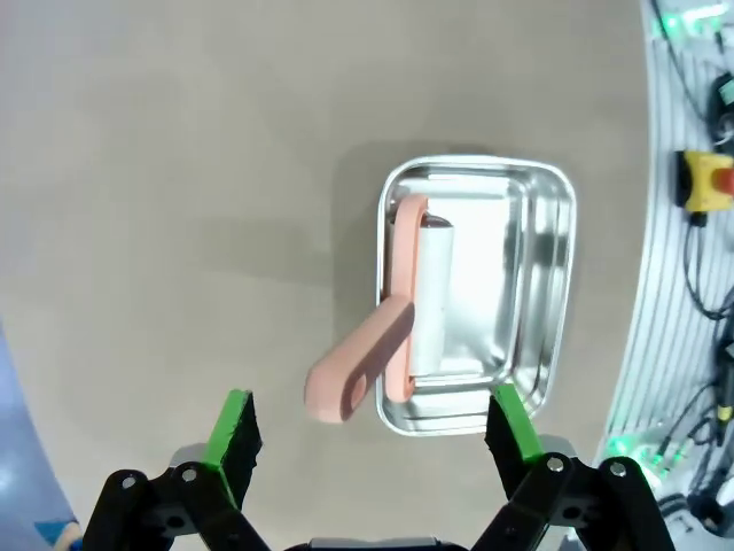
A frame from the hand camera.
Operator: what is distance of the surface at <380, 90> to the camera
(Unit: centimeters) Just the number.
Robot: 26.6
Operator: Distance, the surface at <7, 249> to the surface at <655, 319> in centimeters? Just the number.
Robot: 77.2
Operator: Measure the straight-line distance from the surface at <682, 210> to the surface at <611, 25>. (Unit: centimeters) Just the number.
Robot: 33.2
